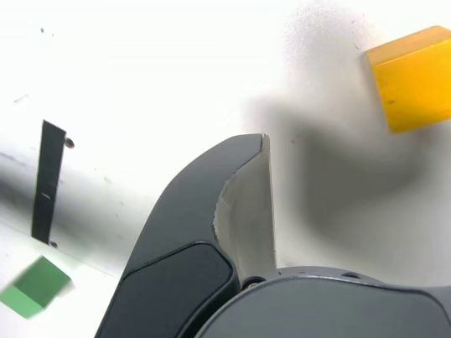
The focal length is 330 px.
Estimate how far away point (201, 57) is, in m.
0.214
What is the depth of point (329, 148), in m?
0.231
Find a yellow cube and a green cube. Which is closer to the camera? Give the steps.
Yellow cube: at (419, 77), depth ≈ 16.0 cm
Green cube: at (33, 284), depth ≈ 33.1 cm
Compare the depths: 16.0 < 33.1
Closer: yellow cube
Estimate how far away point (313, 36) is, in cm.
19.6
